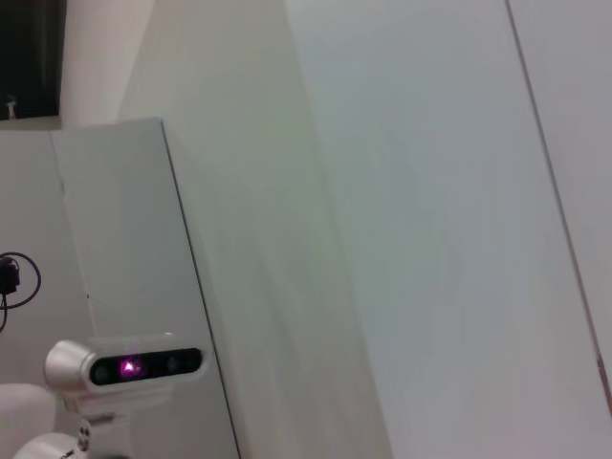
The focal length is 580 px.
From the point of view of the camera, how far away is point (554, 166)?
19.39 inches

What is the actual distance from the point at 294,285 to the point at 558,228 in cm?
89.5

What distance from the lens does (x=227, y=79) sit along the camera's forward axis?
57.79 inches

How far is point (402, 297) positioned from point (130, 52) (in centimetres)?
188.4

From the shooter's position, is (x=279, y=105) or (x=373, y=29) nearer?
(x=373, y=29)

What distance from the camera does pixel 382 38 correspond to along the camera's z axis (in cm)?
66.7

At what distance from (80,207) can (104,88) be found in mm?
1036

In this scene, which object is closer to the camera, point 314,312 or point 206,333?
point 314,312

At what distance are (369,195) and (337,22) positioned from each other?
0.224 m

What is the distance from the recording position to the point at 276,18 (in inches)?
46.07

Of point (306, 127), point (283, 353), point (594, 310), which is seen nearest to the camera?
point (594, 310)

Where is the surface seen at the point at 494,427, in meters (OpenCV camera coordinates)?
(0.200, 0.215, 0.640)

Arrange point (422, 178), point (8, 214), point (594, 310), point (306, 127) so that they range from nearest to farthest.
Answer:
point (594, 310), point (422, 178), point (306, 127), point (8, 214)

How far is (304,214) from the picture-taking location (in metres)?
1.229

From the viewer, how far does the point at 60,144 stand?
1957 mm

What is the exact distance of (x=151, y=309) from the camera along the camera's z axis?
2.013m

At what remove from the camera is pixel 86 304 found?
196.1cm

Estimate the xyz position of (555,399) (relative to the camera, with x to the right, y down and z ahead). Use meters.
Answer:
(0.229, 0.159, 0.552)

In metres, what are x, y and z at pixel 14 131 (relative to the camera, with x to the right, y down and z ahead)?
(-0.980, -0.329, 1.927)

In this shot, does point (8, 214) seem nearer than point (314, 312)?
No

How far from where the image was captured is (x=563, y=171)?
48.6cm

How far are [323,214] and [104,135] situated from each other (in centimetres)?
116.1

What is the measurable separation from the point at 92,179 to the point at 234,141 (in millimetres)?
728
